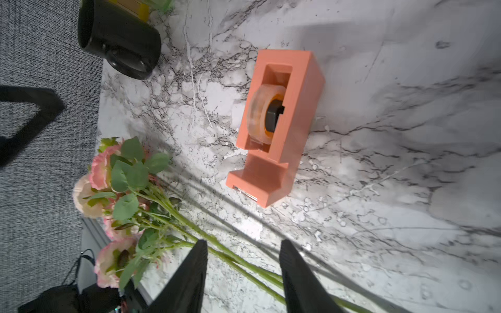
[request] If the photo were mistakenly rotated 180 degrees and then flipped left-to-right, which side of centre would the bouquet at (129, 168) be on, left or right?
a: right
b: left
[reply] b
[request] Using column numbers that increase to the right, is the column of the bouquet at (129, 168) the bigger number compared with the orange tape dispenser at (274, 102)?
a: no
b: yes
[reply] a
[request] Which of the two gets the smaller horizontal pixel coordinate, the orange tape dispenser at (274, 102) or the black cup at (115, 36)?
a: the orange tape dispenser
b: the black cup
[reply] b
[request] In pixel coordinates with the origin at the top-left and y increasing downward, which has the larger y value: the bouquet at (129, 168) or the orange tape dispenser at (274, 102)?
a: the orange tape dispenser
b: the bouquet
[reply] b
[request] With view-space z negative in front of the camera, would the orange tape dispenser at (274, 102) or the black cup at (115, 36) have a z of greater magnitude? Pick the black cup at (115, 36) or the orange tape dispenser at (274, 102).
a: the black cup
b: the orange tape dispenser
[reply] a
